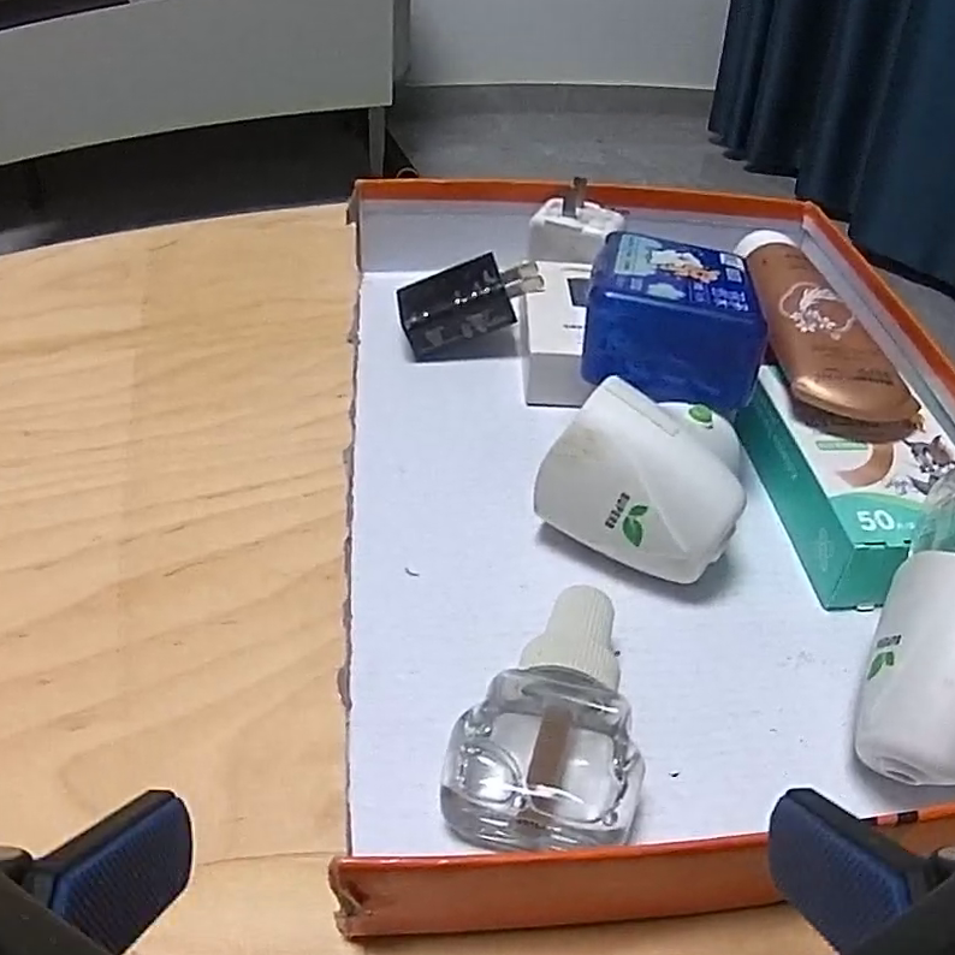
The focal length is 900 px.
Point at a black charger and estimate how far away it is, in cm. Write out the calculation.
Location: (461, 312)
Opposite edges: (402, 330), (507, 285)
Span in the image = √((507 − 402)² + (330 − 285)²) = 114 px
True span ≈ 4.6 cm
Depth = focal length × true span / span in the image = 900 × 4.6 / 114 = 36.3 cm
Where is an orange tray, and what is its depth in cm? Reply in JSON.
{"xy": [558, 885], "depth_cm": 19.2}
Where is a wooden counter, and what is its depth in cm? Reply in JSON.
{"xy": [5, 518], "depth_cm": 29.2}
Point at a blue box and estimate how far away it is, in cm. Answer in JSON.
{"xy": [672, 320], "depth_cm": 27.7}
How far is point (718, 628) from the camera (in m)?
0.280
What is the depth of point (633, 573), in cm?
29.2
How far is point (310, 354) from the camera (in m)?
0.359
